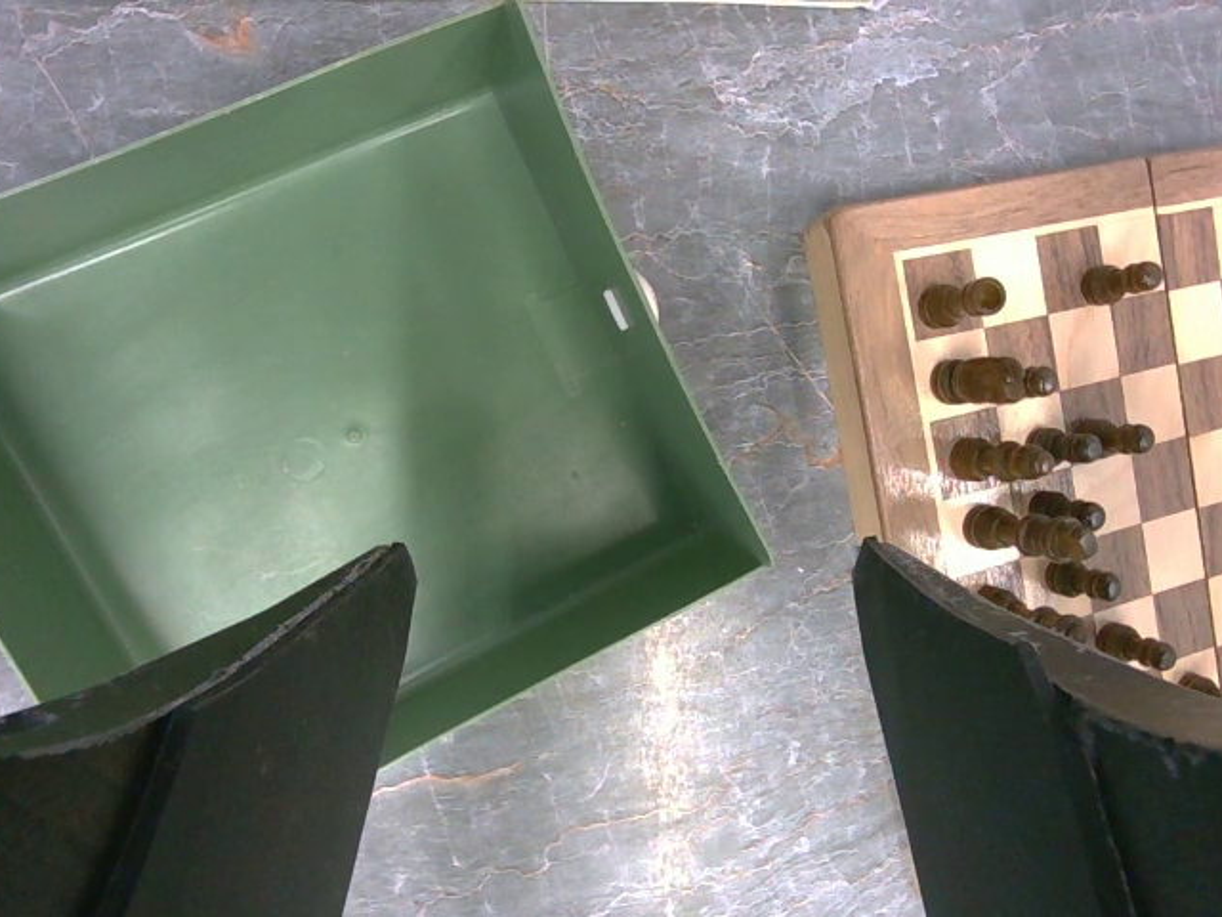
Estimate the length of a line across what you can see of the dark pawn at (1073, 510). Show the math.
True span ≈ 2.8 cm
Edge pixels: (1031, 498), (1104, 519)
Apparent span = √((1104 - 1031)² + (519 - 498)²) = 76 px
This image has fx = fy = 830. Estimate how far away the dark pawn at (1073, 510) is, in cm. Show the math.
Distance = focal length · true span / apparent span = 830 · 2.8 / 76 = 30.6 cm
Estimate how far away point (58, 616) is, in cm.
23.9
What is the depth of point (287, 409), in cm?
27.7
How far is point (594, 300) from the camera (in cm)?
29.7
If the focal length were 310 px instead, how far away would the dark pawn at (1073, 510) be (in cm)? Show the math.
Distance = focal length · true span / apparent span = 310 · 2.8 / 76 = 11.4 cm
